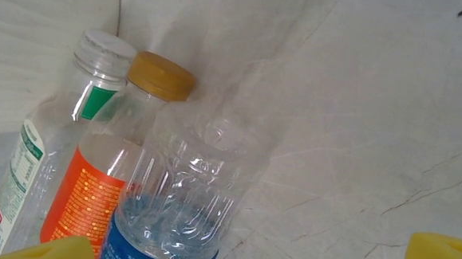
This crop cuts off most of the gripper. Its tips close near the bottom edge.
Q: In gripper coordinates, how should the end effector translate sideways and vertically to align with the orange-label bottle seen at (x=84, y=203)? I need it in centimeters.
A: The gripper should go 10.2 cm to the left and 5.4 cm down.
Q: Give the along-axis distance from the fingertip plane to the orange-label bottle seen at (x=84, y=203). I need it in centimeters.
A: 8.8 cm from the fingertips.
